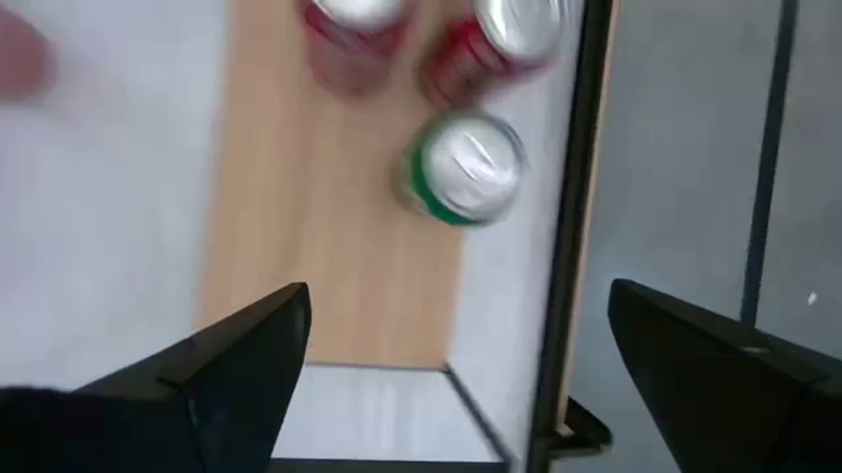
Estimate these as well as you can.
Does the extended centerline of the gripper come within 30 millimetres of the green can at pixel <463, 166>? Answer in JSON. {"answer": true}
How far ahead, along the approach direction, is the green can at pixel <463, 166> from the gripper fingers, in millimetres? Answer in JSON. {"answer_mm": 167}
What left-right and up-down translation of the end effector aligns it with the red can at pixel <355, 28>, leaving depth alone, in millimetres? Answer in JSON. Count right and down as positive. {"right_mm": -44, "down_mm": -80}
